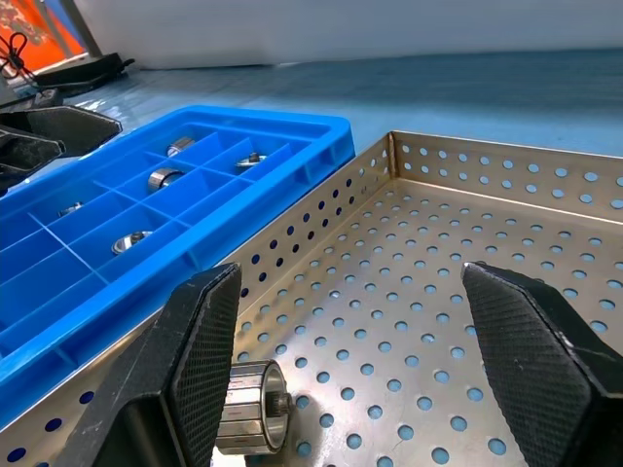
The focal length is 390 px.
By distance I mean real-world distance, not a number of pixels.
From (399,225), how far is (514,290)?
17.9 cm

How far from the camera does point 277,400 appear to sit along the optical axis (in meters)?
0.163

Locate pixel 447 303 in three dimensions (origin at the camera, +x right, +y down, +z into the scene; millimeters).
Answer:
(72, 35, 195)

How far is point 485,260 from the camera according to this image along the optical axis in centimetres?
21.2

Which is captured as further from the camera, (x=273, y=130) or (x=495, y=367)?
(x=273, y=130)

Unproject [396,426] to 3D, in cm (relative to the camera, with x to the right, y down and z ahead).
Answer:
(3.6, 7.7, 15.3)

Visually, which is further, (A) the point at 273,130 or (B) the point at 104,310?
(A) the point at 273,130

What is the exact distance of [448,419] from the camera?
5.92 inches

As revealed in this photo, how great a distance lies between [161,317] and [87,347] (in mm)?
126

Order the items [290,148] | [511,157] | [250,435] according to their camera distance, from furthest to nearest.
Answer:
[290,148] → [511,157] → [250,435]

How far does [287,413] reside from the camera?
0.546ft

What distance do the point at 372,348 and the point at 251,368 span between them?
0.062 m

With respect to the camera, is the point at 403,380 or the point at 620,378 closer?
the point at 620,378

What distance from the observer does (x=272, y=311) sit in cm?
21.9

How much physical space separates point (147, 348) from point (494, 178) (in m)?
0.243

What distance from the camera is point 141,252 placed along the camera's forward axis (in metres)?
0.238

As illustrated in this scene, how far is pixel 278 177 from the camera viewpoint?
0.229 meters

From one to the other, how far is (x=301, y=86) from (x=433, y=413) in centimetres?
52.0

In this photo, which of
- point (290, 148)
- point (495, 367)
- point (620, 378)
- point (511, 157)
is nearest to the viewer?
point (620, 378)

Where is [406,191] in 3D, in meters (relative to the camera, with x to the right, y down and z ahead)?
(0.075, -0.033, 0.286)

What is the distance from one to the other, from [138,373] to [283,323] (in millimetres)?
153

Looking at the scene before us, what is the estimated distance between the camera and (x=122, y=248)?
0.858 ft

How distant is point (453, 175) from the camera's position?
26.8 centimetres
